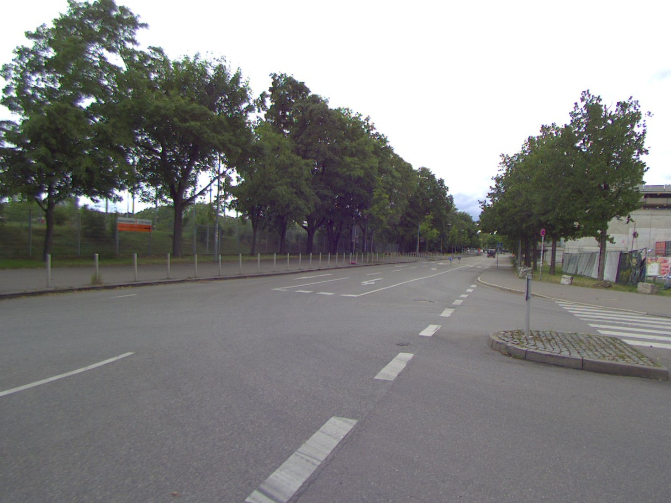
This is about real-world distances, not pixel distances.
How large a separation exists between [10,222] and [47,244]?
4788 millimetres

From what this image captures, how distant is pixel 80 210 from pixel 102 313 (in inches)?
766

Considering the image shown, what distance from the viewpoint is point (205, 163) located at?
98.4ft

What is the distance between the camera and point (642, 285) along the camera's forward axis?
19.6m

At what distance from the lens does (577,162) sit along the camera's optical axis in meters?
24.5

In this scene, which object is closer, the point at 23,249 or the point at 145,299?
the point at 145,299

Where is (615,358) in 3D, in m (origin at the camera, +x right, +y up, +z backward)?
(3.92, -1.43, -6.22)

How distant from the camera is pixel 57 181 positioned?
19.4 m

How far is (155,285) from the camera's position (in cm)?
1464

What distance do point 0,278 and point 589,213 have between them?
28.6 meters

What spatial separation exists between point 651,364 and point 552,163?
22.8 metres

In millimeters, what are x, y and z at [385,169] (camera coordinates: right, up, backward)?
(5141, 8096, -46202)

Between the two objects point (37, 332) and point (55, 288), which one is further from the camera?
point (55, 288)

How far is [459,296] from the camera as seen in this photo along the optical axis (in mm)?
15442

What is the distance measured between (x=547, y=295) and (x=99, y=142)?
1997cm

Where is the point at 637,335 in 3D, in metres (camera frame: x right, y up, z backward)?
(6.20, -1.65, -9.10)

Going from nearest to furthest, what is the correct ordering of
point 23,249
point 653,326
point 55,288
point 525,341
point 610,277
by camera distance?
point 525,341 → point 653,326 → point 55,288 → point 23,249 → point 610,277

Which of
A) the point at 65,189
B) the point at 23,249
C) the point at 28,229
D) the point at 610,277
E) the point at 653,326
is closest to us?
the point at 653,326

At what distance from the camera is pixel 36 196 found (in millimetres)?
18790

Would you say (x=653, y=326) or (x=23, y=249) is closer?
(x=653, y=326)

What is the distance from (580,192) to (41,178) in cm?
2605

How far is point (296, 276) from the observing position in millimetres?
20466

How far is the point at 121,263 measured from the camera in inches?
829
